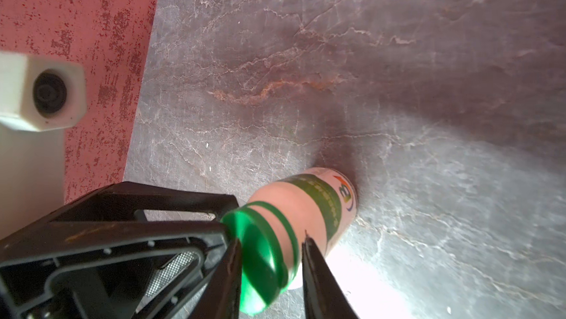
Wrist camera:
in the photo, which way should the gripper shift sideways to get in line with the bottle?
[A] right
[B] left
A
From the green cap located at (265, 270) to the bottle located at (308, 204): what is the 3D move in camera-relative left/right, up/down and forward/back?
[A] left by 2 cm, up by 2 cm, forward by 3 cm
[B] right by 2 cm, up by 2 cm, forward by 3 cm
B
